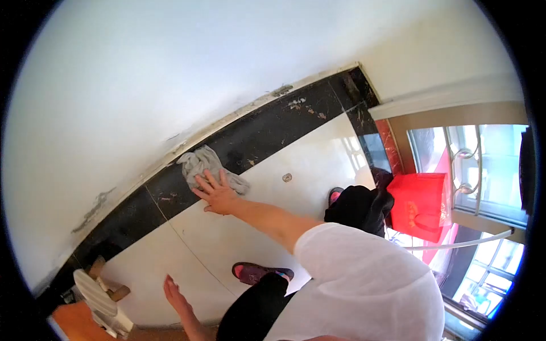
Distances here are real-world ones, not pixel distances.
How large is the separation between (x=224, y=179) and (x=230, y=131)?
159 millimetres

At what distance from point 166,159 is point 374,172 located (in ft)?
2.758

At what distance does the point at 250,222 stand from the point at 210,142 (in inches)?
11.66

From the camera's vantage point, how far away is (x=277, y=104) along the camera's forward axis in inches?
22.90

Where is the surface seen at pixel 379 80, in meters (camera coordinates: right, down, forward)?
(0.462, -0.370, 0.530)

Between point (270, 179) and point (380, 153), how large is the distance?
0.756 meters

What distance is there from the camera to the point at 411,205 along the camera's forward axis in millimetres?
607

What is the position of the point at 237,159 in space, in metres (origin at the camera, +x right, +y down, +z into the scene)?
(-0.099, -0.039, 0.572)

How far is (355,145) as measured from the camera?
1070 millimetres

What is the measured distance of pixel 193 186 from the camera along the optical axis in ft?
1.752

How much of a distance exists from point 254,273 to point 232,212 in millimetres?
299

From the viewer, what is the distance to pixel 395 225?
2.247 feet

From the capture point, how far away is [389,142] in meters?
0.715

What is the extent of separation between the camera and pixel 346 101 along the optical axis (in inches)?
25.67

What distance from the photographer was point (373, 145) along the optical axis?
91.4 centimetres

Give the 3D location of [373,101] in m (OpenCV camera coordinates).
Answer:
(0.465, -0.304, 0.610)

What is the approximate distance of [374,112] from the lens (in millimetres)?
641
